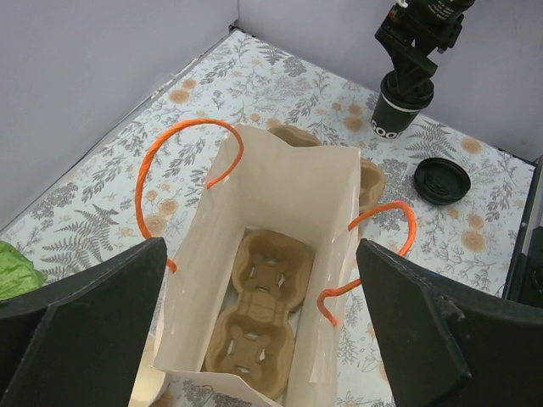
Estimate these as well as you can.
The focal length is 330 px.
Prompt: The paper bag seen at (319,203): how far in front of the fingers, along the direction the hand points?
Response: 15.5 centimeters

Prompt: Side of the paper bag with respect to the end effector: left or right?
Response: right

